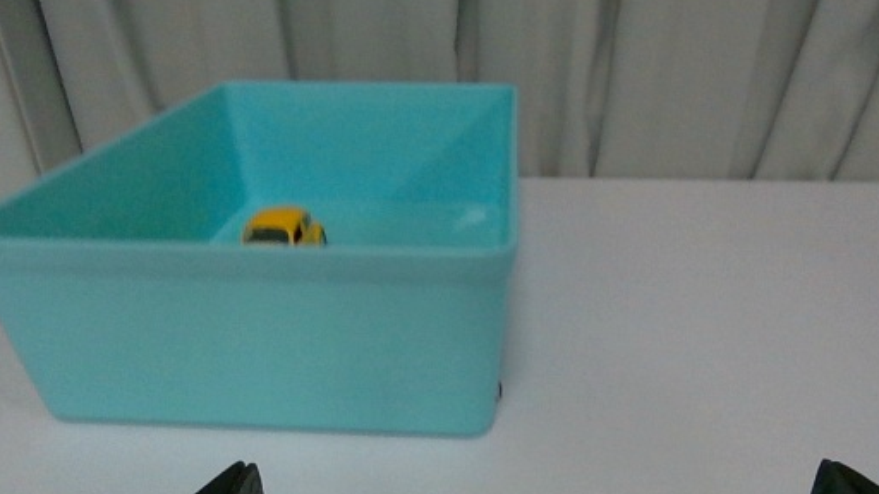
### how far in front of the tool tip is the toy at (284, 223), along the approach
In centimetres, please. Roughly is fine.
Projected onto the approach axis, the distance from the fingertips to the toy at (284, 223) comes to 39 centimetres.

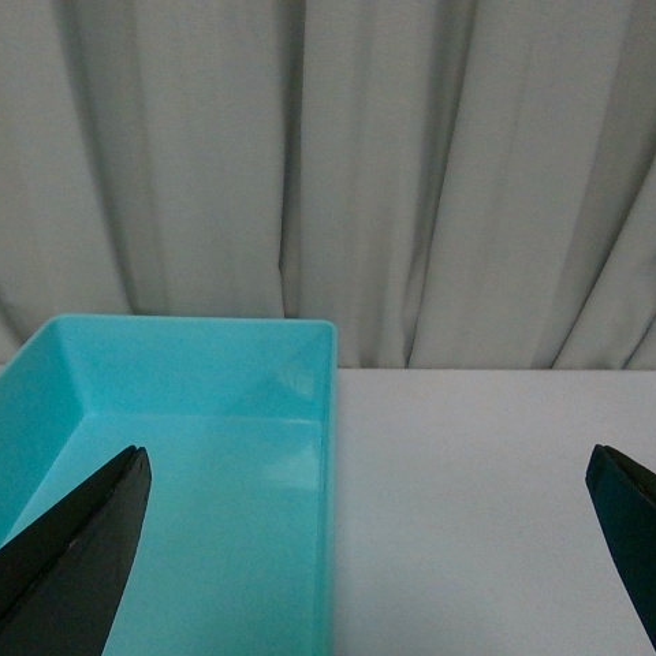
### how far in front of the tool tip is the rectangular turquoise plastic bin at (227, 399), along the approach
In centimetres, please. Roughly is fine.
Projected onto the approach axis, the distance from the fingertips to the rectangular turquoise plastic bin at (227, 399) comes to 31 centimetres.

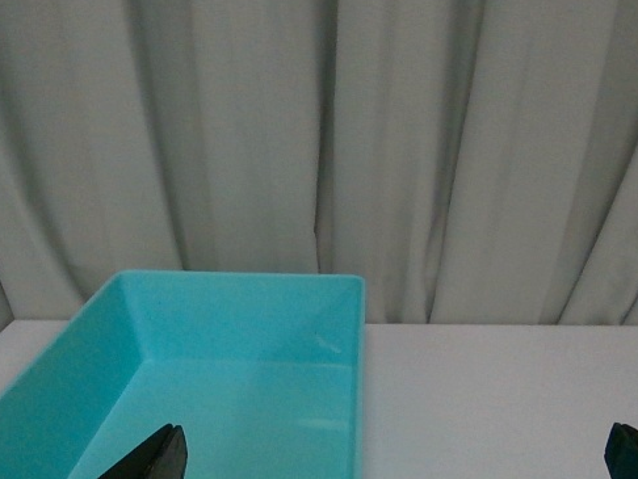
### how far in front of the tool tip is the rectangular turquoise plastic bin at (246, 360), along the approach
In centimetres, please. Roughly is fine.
Projected onto the approach axis, the distance from the fingertips to the rectangular turquoise plastic bin at (246, 360) comes to 36 centimetres.

